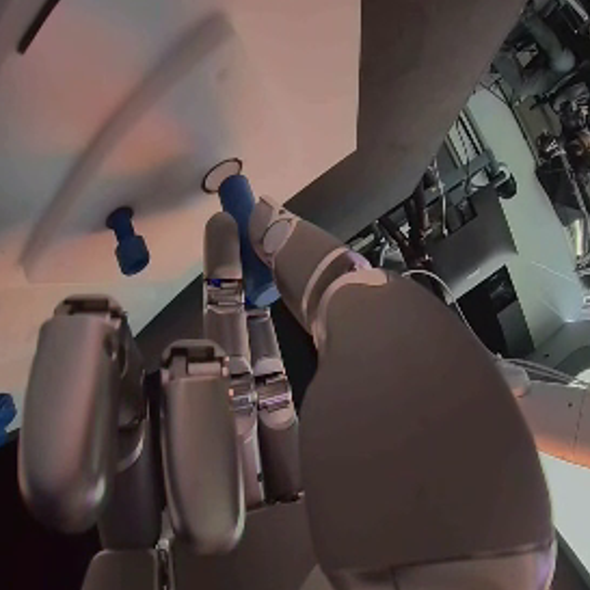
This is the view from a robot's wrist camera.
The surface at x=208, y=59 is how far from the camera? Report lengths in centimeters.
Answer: It's about 7.9 centimeters away.
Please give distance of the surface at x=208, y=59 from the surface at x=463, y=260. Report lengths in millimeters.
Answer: Straight line: 1543 millimeters.
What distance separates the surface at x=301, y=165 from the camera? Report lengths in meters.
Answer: Depth: 0.196 meters.
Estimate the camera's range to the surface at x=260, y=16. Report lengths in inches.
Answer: Approximately 3.2 inches.
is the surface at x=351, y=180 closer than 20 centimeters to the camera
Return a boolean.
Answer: False
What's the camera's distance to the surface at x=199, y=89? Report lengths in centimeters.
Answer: The surface at x=199, y=89 sits about 8.6 centimeters away.
